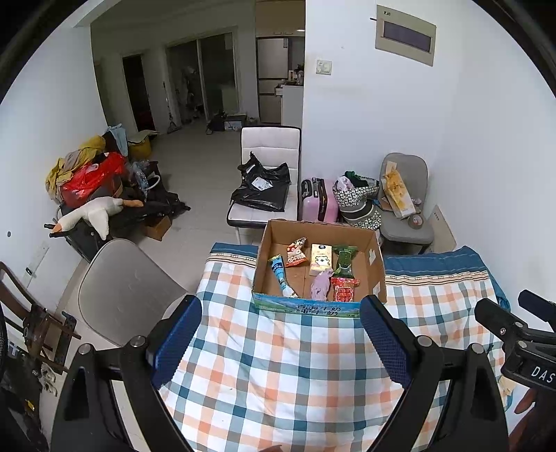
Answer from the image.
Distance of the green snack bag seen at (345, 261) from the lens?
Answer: 62.4 cm
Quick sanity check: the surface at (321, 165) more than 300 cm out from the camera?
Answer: nope
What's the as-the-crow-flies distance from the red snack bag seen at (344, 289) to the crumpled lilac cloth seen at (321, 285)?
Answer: 6.8 cm
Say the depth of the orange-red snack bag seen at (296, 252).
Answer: 64.4 cm
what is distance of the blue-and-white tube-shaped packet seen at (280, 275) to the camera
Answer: 62.1 cm
